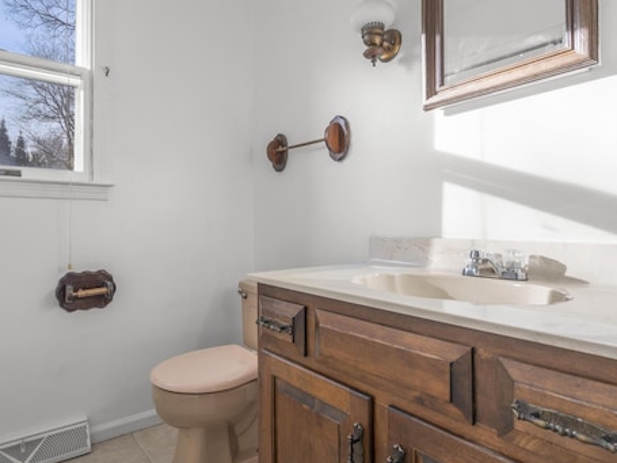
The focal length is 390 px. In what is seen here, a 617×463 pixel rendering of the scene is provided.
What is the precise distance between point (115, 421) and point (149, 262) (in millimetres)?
783

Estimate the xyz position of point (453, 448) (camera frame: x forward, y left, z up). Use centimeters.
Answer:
(73, -25, -38)

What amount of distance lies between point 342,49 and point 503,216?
3.31ft

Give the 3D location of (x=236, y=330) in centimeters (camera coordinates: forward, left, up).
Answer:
(229, 43, -58)

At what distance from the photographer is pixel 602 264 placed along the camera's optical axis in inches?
41.4

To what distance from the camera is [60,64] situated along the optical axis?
1.70 m

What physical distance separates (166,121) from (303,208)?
0.86 m

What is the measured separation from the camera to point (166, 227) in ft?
6.61

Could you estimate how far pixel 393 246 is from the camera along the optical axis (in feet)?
5.03

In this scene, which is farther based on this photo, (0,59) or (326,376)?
(0,59)

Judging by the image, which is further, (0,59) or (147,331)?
(147,331)

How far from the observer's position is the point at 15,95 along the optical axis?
161 centimetres

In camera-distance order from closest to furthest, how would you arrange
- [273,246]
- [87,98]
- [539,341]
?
[539,341] < [87,98] < [273,246]

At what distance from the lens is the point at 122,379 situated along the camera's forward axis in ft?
6.17

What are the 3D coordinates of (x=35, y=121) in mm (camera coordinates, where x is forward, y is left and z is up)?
(1658, 1236, 497)

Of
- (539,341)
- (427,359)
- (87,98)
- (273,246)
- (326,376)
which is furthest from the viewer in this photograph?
(273,246)

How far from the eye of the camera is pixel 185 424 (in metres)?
1.46

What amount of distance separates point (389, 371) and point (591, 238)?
675mm

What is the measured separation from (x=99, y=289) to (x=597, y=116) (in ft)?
6.29

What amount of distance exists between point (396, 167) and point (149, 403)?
5.48 feet

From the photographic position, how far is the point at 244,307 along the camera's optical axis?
202cm

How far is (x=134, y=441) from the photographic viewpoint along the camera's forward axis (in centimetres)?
181
